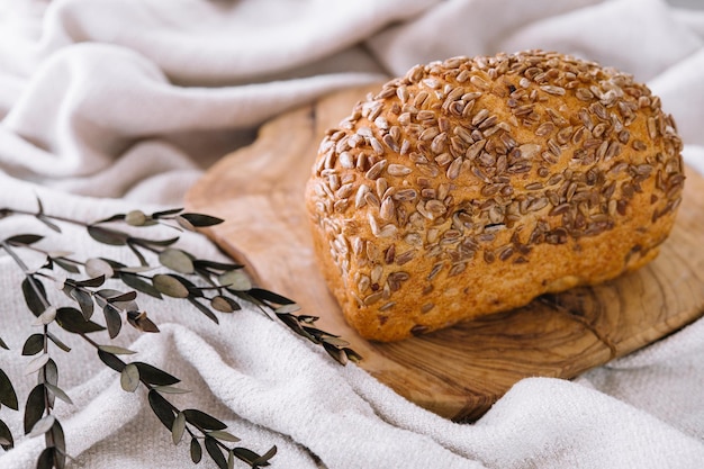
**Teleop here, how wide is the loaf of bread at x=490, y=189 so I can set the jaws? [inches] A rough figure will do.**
Roughly 5 in

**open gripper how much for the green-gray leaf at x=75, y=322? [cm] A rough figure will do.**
Roughly 1 cm

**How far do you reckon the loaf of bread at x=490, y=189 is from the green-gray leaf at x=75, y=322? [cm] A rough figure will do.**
Roughly 19 cm

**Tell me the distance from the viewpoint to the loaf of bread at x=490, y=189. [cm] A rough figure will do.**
Roughly 56 cm

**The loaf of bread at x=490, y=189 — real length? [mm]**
Roughly 173 mm

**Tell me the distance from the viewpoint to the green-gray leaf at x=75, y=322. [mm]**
Roughly 505 mm

